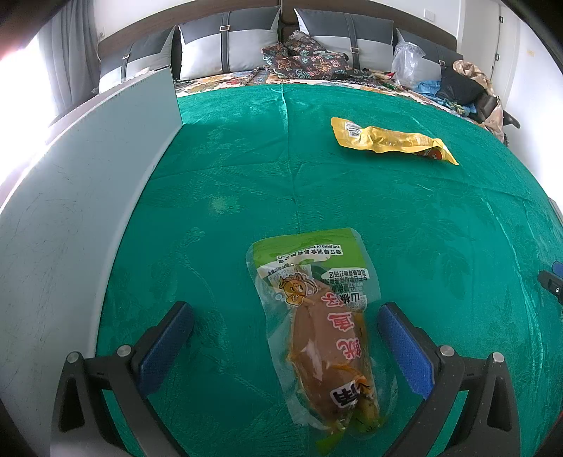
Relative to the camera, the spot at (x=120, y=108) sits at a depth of 0.121 meters.
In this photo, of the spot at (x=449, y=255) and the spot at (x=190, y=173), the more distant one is the spot at (x=190, y=173).
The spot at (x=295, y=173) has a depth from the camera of 0.181 meters.
